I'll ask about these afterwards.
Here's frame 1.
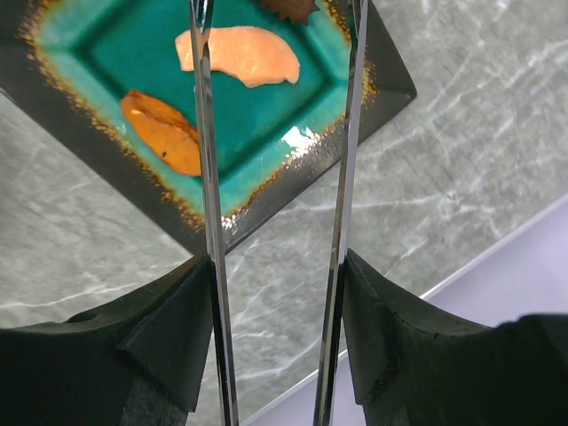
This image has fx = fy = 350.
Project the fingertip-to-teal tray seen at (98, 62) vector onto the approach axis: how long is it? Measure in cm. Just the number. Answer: 12.4
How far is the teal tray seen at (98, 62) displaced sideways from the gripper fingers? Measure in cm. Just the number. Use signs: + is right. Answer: -11.5
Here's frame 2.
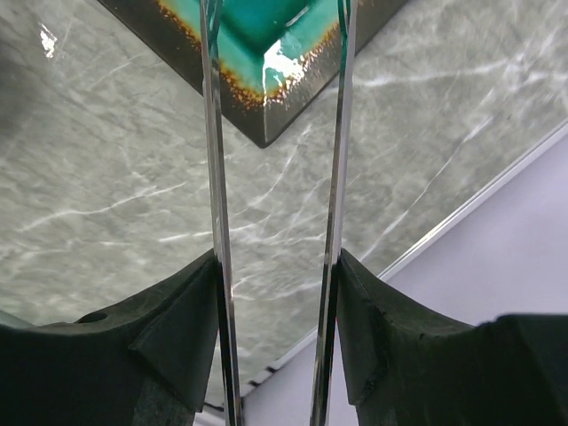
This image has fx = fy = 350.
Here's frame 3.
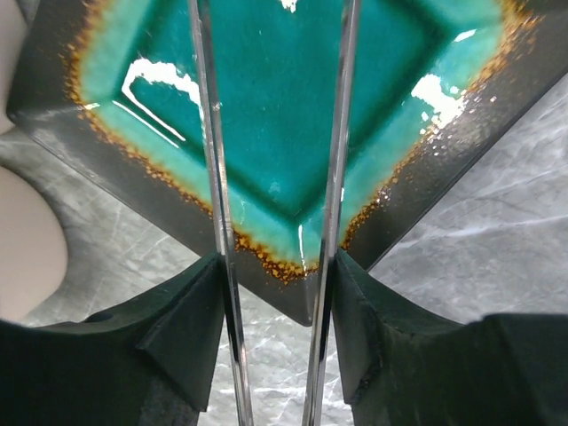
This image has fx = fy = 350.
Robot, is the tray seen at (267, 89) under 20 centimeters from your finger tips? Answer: Yes
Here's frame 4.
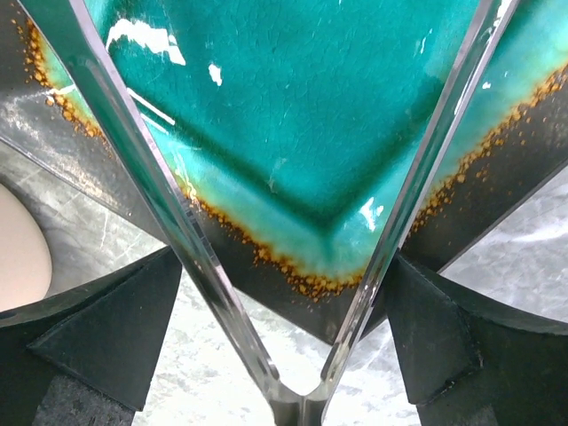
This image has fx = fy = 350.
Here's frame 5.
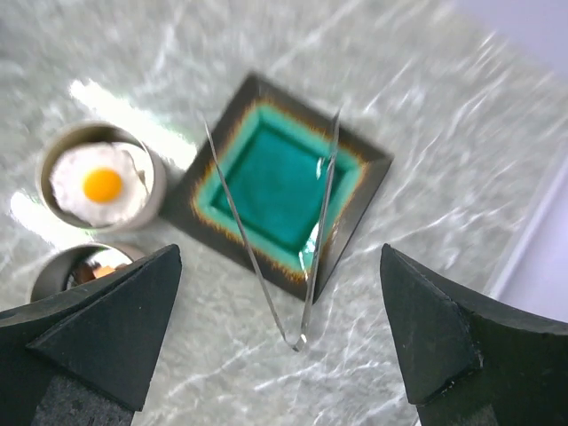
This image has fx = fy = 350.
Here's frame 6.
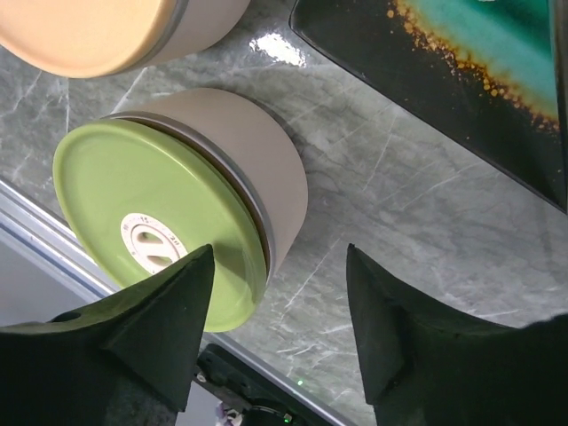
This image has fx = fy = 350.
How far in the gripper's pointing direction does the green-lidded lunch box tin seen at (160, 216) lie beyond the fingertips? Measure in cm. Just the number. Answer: 1.8
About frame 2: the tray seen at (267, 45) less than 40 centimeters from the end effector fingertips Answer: Yes
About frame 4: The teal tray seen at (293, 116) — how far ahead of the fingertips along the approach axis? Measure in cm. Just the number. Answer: 3.7
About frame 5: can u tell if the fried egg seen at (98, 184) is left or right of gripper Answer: left
